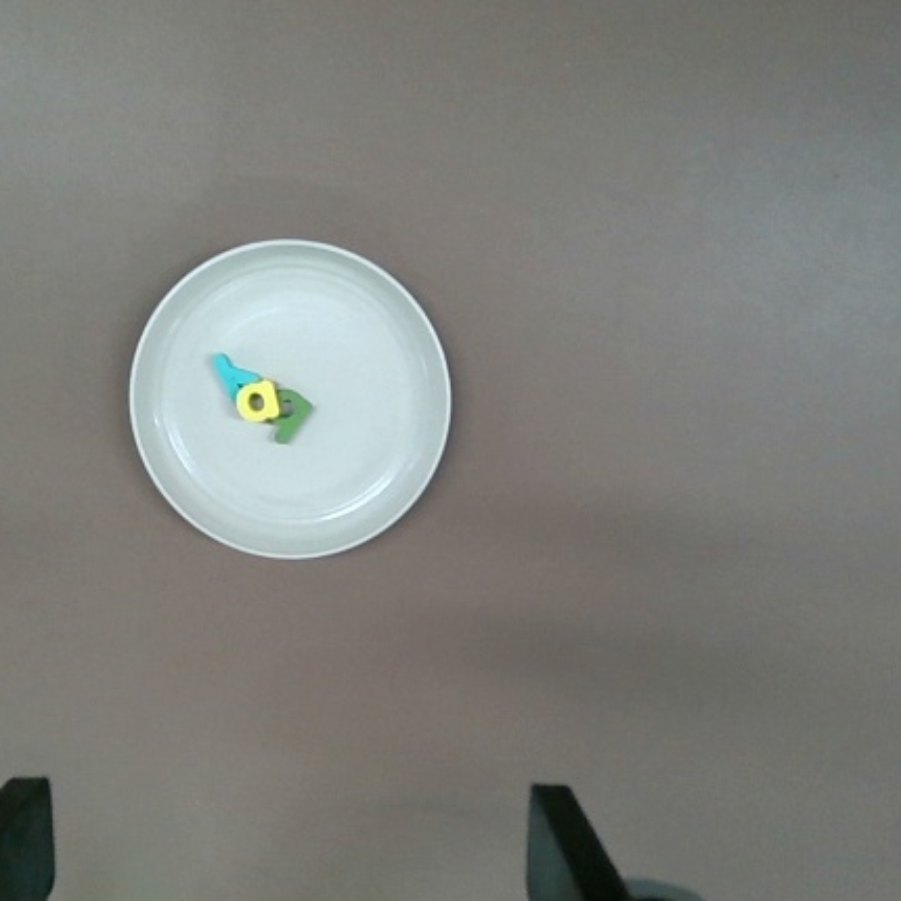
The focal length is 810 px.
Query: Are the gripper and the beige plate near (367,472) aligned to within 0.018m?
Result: no
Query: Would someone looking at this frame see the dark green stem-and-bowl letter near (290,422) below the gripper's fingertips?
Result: No.
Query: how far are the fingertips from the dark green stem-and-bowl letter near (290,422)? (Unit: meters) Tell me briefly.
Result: 0.375m, roughly.
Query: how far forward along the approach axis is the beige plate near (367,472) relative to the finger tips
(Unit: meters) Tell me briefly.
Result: Still 0.376m.
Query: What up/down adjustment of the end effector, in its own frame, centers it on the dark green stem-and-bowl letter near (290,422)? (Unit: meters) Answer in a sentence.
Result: Go 0.072m up.
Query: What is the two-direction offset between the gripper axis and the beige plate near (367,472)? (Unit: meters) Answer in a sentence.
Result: It's 0.025m right and 0.039m up.
